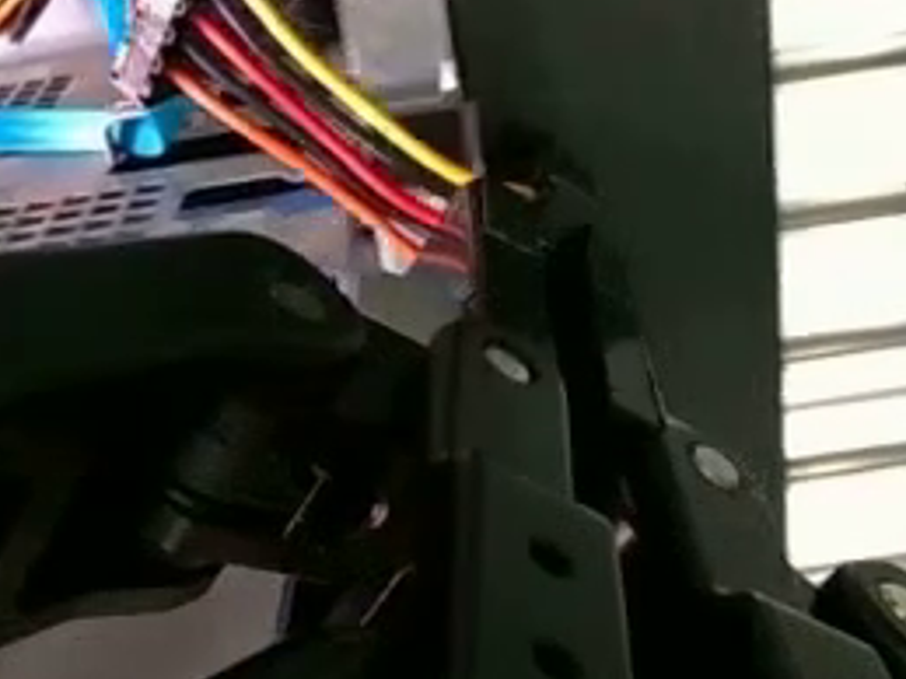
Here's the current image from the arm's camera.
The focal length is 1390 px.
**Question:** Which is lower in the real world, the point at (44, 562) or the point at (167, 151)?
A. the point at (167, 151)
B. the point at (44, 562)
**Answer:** A.

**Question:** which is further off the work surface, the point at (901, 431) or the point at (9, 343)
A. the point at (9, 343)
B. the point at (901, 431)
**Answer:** A.

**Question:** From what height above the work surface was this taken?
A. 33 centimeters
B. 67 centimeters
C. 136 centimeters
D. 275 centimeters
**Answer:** A.

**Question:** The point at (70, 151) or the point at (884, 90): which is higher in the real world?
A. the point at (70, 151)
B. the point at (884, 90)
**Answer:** A.

